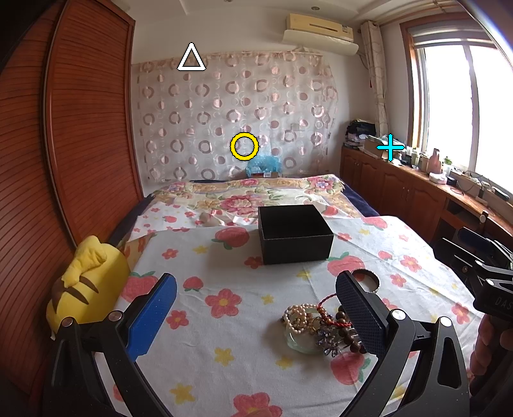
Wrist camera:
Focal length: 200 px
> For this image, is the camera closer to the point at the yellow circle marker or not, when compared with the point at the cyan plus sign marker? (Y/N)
N
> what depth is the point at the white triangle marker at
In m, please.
1.49 m
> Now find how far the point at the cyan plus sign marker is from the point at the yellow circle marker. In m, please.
1.51 m
